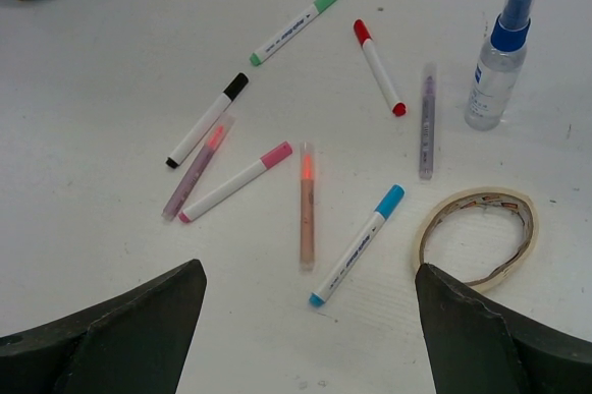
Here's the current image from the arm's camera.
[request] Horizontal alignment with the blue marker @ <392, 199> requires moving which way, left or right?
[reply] right
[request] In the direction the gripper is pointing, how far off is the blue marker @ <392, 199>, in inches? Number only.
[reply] 5.9
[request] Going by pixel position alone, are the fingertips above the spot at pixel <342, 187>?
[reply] no
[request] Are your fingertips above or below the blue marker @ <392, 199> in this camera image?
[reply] below
